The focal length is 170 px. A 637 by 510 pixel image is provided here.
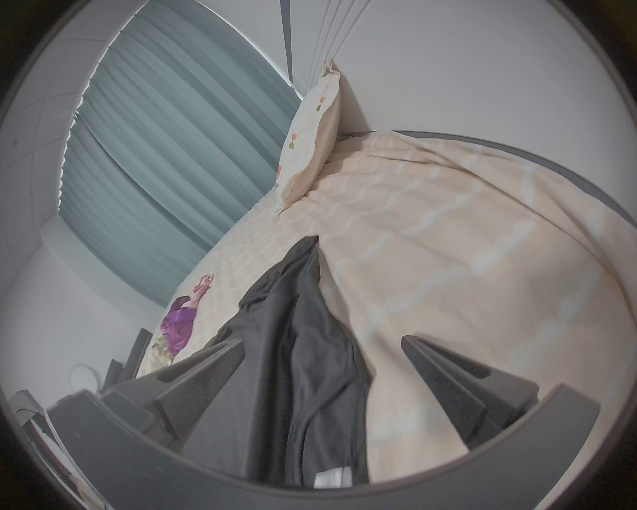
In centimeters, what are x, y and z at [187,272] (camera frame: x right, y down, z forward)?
(-157.7, 20.9, 178.0)

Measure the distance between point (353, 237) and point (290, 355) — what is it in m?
0.160

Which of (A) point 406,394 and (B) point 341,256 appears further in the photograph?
(B) point 341,256

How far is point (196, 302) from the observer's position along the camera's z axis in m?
0.544

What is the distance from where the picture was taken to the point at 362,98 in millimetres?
309

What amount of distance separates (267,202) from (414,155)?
0.691 meters

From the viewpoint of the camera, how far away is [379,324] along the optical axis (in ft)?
0.422

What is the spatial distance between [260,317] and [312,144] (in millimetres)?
406

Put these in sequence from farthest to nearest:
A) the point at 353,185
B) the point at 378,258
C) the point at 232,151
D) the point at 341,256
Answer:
the point at 232,151, the point at 353,185, the point at 341,256, the point at 378,258

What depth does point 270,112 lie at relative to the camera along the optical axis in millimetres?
1054

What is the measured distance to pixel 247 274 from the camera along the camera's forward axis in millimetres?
389

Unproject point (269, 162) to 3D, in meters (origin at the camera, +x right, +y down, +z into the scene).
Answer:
(-0.392, -0.759, 1.276)

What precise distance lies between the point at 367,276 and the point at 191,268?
7.239 feet

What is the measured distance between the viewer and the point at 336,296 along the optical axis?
0.181 m

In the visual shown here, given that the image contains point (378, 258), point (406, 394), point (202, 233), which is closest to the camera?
point (406, 394)

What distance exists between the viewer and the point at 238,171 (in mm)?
1262

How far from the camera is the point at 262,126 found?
1104mm

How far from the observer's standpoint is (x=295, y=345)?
0.549 ft

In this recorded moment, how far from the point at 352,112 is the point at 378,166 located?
0.257 metres

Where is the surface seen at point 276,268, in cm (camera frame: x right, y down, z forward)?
(-6.4, 2.1, 26.3)

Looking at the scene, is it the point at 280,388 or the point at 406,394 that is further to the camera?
the point at 280,388

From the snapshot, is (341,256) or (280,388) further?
(341,256)

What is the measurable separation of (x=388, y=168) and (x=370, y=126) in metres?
0.210
